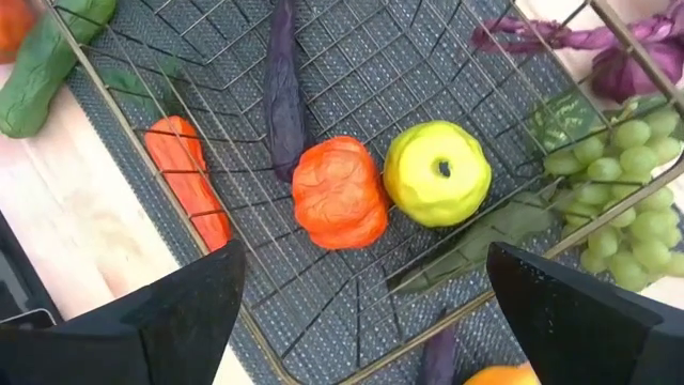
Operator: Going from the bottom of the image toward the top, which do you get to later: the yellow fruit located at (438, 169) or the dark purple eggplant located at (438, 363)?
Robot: The yellow fruit
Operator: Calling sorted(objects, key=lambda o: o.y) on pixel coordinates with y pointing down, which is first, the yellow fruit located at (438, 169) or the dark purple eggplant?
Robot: The yellow fruit
